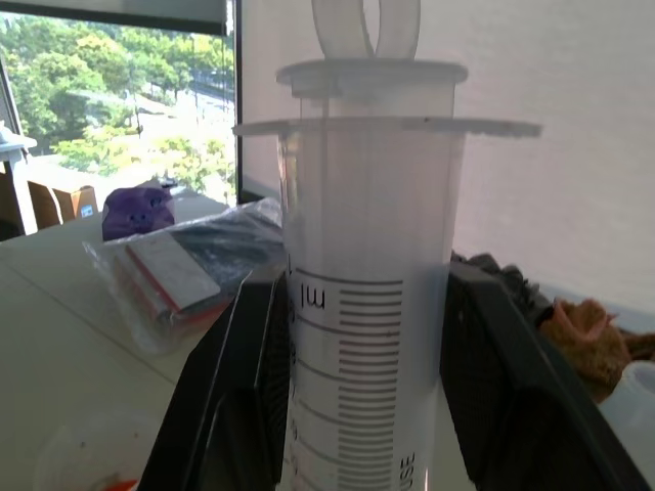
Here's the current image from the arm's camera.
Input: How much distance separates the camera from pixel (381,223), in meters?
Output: 0.073
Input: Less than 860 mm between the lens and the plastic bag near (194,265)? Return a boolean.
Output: true
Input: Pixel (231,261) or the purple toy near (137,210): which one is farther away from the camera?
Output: purple toy near (137,210)
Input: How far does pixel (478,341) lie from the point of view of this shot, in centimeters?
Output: 6.9
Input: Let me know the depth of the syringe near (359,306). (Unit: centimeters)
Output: 7.6
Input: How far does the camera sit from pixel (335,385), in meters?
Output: 0.083
